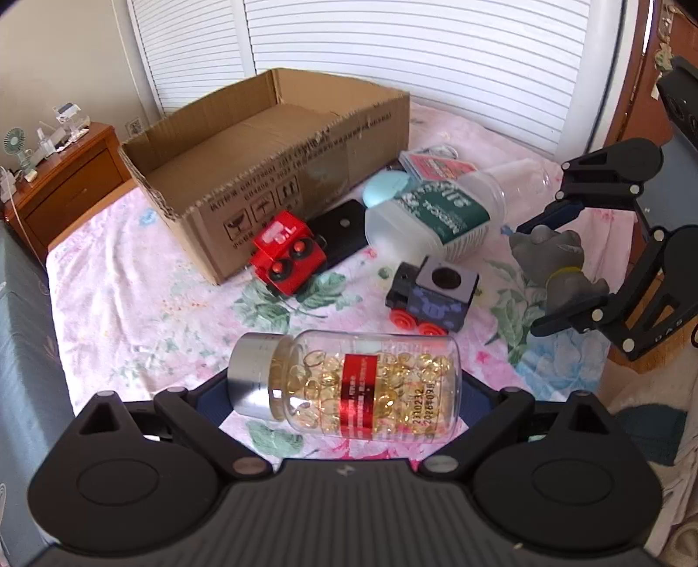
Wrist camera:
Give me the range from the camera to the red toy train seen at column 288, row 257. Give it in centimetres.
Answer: Roughly 22.4 cm.
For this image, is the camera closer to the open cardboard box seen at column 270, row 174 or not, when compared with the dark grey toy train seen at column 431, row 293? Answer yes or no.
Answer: No.
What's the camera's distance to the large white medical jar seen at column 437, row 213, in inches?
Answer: Around 8.6 in.
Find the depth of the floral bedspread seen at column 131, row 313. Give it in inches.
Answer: Roughly 9.3 in.
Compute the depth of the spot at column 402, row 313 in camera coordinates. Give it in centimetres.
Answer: Roughly 19.8 cm from the viewpoint.
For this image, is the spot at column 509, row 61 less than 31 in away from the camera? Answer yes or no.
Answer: Yes.
